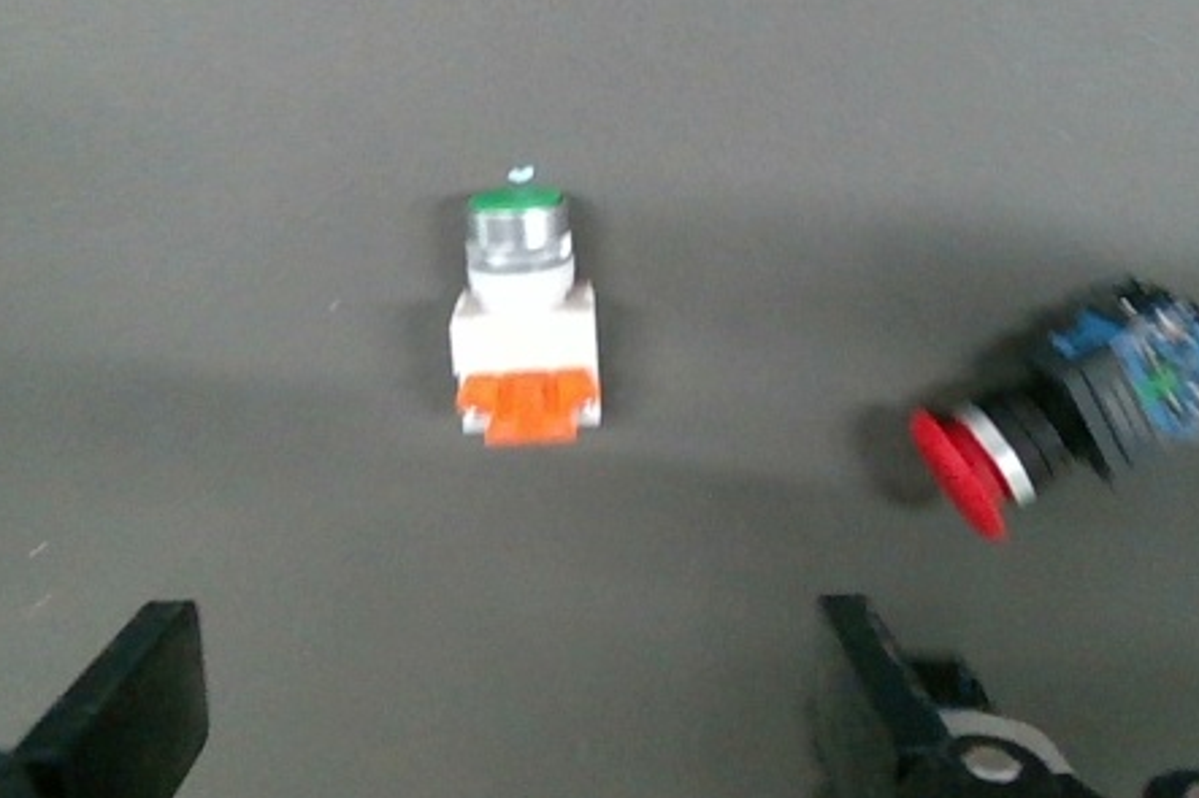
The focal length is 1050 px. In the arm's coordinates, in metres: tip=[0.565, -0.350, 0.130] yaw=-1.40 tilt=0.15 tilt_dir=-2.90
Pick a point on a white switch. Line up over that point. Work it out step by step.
White switch: pixel (526, 339)
Spot straight below the gripper: (534, 415)
Error right in the picture ~ -0.002 m
Error up in the picture ~ 0.020 m
Picture right, in the arm's axes = (cos(yaw), sin(yaw)) = (cos(-1.40), sin(-1.40)) = (0.170, -0.985)
Picture up, in the arm's axes = (-sin(yaw), cos(yaw)) = (0.985, 0.170)
Move = error right * picture right + error up * picture up = -0.002 * (0.170, -0.985) + 0.020 * (0.985, 0.170) = (0.019, 0.005) m
Target = tip + move = (0.565, -0.350) + (0.019, 0.005) = (0.584, -0.345) m
Length of the move = sqrt(0.019**2 + 0.005**2) = 0.01965 m
Lined up already (within 0.02 m)? 0.01965 < 0.02, so yes
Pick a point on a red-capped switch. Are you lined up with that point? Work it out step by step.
Red-capped switch: pixel (1081, 407)
Spot straight below the gripper: (534, 415)
Error right in the picture ~ 0.141 m
Error up in the picture ~ -0.001 m
Picture right, in the arm's axes = (cos(yaw), sin(yaw)) = (cos(-1.40), sin(-1.40)) = (0.170, -0.985)
Picture up, in the arm's axes = (-sin(yaw), cos(yaw)) = (0.985, 0.170)
Move = error right * picture right + error up * picture up = 0.141 * (0.170, -0.985) + (-0.001) * (0.985, 0.170) = (0.023, -0.139) m
Target = tip + move = (0.565, -0.350) + (0.023, -0.139) = (0.588, -0.489) m
Length of the move = sqrt(0.023**2 + (-0.139)**2) = 0.141 m
Lined up (within 0.02 m)? 0.141 >= 0.02, so no
